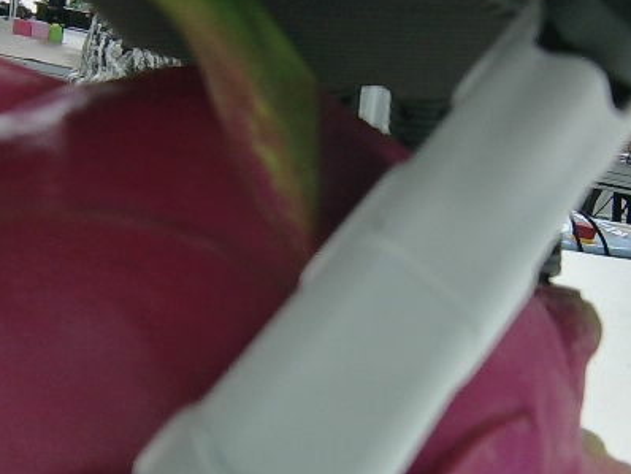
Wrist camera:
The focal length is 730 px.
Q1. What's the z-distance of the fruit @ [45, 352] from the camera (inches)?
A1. 3.0 inches.

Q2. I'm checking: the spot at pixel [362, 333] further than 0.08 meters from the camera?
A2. No.

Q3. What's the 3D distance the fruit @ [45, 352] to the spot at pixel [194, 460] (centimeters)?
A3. Roughly 2.3 centimeters in a straight line.

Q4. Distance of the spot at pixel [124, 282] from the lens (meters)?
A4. 0.076 meters, roughly.

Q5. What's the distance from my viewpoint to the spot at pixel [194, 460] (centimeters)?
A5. I'd say 6.4 centimeters.

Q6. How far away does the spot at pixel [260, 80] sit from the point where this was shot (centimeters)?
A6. That's 7.9 centimeters.

